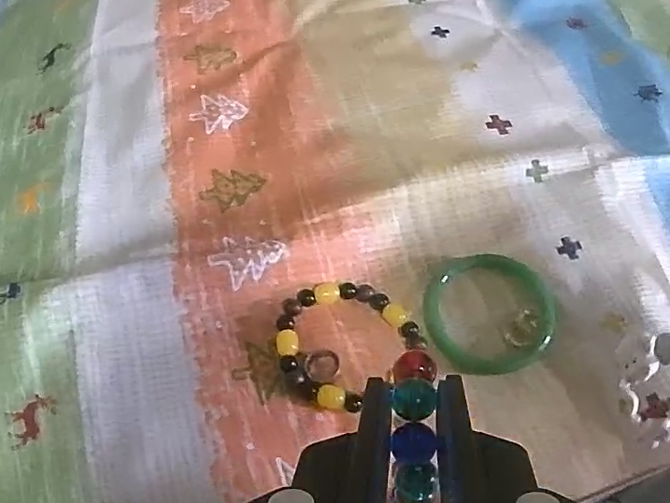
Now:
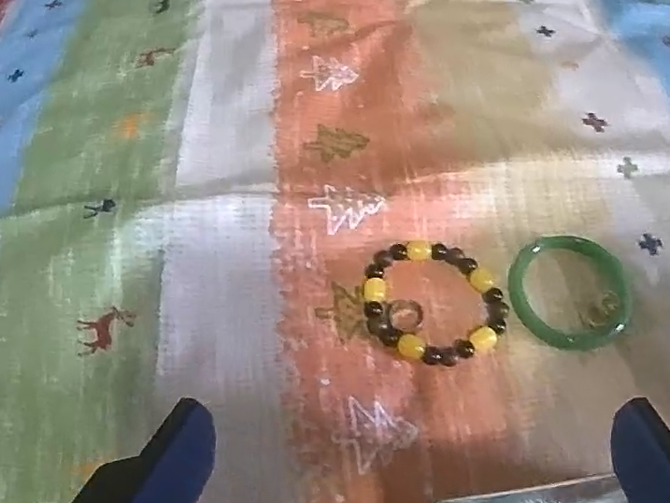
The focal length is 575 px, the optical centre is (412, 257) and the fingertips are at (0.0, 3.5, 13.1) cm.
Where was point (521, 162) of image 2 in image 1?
[423, 183]
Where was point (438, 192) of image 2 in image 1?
[339, 228]
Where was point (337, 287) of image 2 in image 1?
[250, 345]
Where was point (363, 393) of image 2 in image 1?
[289, 452]
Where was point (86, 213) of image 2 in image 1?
out of view
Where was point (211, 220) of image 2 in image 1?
[115, 292]
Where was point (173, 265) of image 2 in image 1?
[86, 346]
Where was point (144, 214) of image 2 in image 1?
[49, 296]
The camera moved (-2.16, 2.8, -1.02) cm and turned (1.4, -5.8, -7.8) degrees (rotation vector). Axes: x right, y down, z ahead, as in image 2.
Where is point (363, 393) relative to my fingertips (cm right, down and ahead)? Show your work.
Match in image 1: (289, 452)
Lens distortion: too large to triangulate
Depth ≈ 28.1 cm
Right of the camera ≈ -2.5 cm
Down from the camera ≈ 6.8 cm
From the fingertips = (right, down, depth) - fingertips = (-2.5, 6.8, 28.1) - (0.0, 3.5, 13.1) = (-2.5, 3.3, 15.0) cm
Is that point where the fingertips would close? no
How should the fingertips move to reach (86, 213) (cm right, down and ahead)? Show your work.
Match in image 1: out of view, so can't triangulate
Depth ≈ 30.5 cm
Right of the camera ≈ -19.6 cm
Down from the camera ≈ -2.6 cm
From the fingertips = (right, down, depth) - fingertips = (-19.6, -2.6, 30.5) - (0.0, 3.5, 13.1) = (-19.6, -6.1, 17.4) cm
Is that point where the fingertips would close? no
